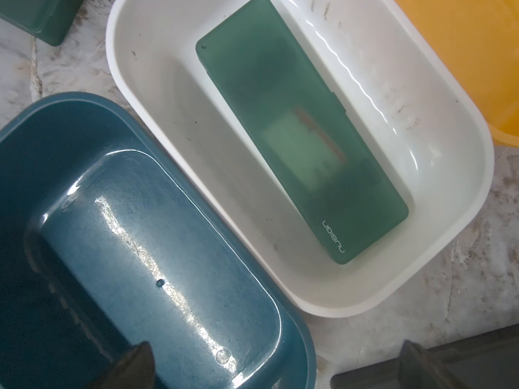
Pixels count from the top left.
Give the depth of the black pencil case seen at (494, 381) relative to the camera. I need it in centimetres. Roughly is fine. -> 20cm from the camera.
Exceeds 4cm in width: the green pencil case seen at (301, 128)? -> Yes.
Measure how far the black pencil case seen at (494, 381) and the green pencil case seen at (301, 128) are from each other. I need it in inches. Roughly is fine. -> approx 9in
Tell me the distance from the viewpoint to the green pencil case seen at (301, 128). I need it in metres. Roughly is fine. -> That's 0.20m.
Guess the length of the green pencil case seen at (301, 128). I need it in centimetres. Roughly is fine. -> 19cm end to end.
